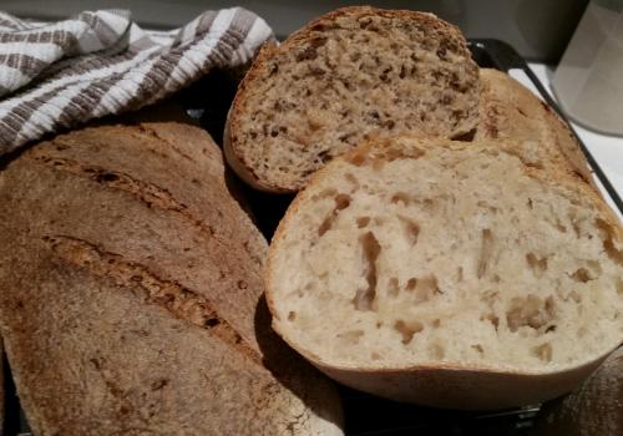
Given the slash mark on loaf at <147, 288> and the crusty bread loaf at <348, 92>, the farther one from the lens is the crusty bread loaf.
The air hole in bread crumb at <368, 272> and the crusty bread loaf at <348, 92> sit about 3.4 inches from each other.
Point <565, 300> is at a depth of 14.9 inches.
